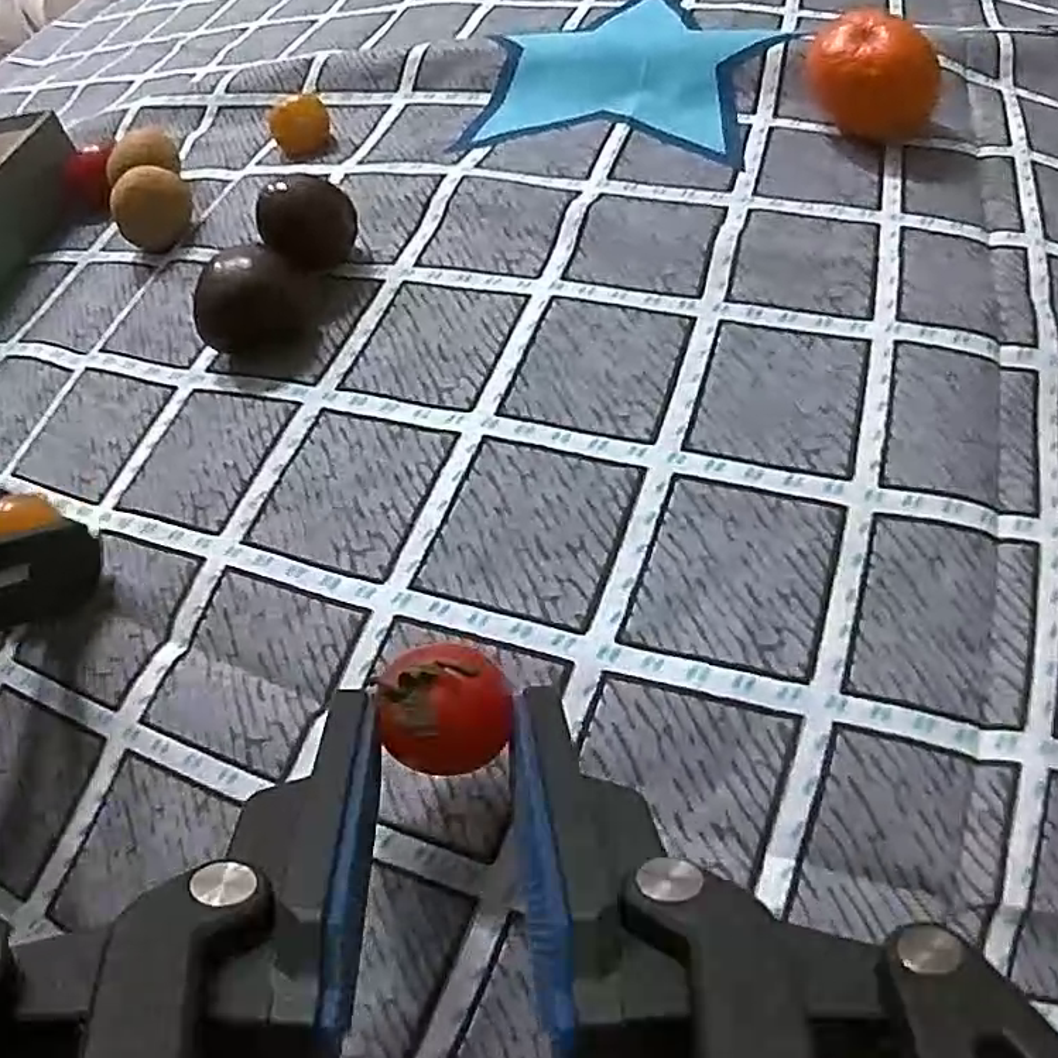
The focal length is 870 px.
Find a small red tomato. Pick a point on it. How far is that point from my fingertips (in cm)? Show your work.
Where the fingertips would meet: at (444, 740), depth ≈ 12.9 cm
Small red tomato: at (441, 698), depth ≈ 11.2 cm
Forward = object depth - fingertip depth = 11.2 - 12.9 = -1.7 cm
Right of the fingertips ≈ -0.1 cm
Down from the fingertips ≈ -1.1 cm
Straight-line distance = √(forward² + right² + down²) = √((-1.7)² + (-0.1)² + (-1.1)²) = 2.0 cm
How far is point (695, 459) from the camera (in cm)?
16.3
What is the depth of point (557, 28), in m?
0.28
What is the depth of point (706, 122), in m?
0.23
